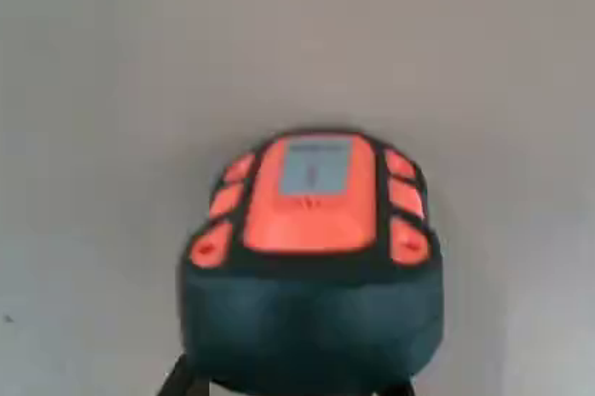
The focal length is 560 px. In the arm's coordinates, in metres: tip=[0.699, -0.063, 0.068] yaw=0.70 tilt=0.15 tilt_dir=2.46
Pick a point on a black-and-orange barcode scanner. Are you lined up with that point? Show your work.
Black-and-orange barcode scanner: pixel (310, 281)
Where the gripper would land: (295, 374)
Gap right in the picture ≈ 0.006 m
Gap up in the picture ≈ 0.030 m
Picture right, in the arm's axes = (cos(yaw), sin(yaw)) = (cos(0.70), sin(0.70)) = (0.765, 0.644)
Picture up, in the arm's axes = (-sin(yaw), cos(yaw)) = (-0.644, 0.765)
Move = gap right × picture right + gap up × picture up = 0.006 × (0.765, 0.644) + 0.030 × (-0.644, 0.765) = (-0.015, 0.027) m
New position = tip + move = (0.699, -0.063) + (-0.015, 0.027) = (0.684, -0.036) m
Distance to move = √((-0.015)² + 0.027²) = 0.031 m
Lined up (within 0.02 m)? 0.031 ≥ 0.02, so no
